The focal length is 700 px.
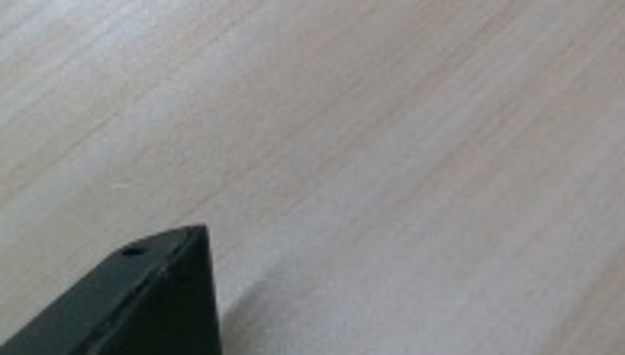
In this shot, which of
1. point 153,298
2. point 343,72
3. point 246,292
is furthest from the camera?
point 343,72

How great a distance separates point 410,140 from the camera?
12.3cm

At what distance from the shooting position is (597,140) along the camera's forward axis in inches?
4.59

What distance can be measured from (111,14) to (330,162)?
58mm

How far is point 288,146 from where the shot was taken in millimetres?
126

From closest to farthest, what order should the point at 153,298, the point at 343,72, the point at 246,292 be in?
the point at 153,298 → the point at 246,292 → the point at 343,72

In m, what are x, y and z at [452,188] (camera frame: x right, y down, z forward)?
(0.024, 0.002, 0.116)

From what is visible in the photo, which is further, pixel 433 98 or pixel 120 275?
pixel 433 98

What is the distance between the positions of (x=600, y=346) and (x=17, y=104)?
0.112 m

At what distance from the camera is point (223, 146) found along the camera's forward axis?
12.8 centimetres

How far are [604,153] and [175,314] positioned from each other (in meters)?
0.076

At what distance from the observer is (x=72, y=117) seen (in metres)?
0.136

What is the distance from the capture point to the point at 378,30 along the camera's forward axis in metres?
0.138

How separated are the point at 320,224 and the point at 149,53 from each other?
0.051 meters

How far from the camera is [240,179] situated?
124 mm

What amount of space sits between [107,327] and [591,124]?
0.088 meters

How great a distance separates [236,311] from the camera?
0.367 ft

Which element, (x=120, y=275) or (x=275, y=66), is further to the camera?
(x=275, y=66)

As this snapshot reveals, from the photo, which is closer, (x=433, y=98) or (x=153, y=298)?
(x=153, y=298)

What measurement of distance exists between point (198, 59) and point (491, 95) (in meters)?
0.056

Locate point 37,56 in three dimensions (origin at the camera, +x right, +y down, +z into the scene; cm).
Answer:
(-5.2, -2.3, 14.6)

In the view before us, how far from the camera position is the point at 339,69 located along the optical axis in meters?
0.134

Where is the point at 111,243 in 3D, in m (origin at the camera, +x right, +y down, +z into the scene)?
(-0.032, 0.011, 0.122)
